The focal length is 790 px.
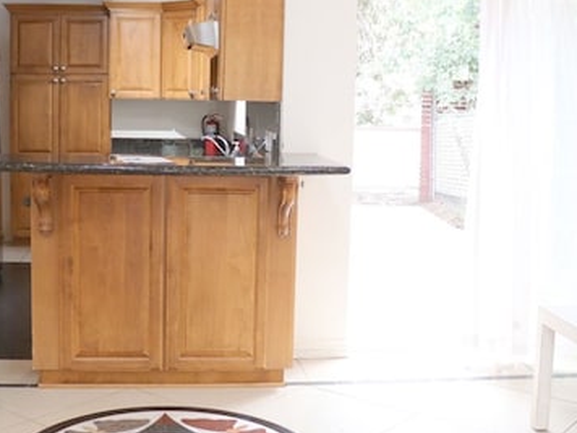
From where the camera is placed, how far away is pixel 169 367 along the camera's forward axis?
3.63 metres

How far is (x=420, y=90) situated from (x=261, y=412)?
2.05 meters

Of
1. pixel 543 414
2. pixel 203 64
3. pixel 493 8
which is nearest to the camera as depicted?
pixel 543 414

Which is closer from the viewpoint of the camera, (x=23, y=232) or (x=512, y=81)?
(x=512, y=81)

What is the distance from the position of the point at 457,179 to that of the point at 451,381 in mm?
1152

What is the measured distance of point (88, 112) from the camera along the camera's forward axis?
6.98 metres

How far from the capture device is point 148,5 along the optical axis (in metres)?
6.68

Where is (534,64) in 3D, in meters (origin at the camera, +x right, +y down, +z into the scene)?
(1.26, -0.79, 4.11)

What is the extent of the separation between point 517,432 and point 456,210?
4.84 feet

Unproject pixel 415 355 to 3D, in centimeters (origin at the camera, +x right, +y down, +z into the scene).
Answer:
(68, 74, 428)

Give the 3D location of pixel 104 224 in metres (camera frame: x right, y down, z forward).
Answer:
(-0.83, 0.04, 3.49)

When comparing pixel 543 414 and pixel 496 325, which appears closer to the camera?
pixel 543 414

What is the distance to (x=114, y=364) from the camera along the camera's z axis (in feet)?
11.7

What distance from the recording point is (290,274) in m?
3.66

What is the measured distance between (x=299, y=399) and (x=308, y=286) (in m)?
0.71

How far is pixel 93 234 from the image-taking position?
3.49 m

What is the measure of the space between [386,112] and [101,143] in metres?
3.47

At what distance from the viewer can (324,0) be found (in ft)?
13.0

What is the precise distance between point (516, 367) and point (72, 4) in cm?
504

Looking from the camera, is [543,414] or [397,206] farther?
[397,206]

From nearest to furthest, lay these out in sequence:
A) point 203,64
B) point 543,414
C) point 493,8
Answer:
point 543,414
point 493,8
point 203,64

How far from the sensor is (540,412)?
133 inches

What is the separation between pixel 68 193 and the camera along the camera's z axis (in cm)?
344
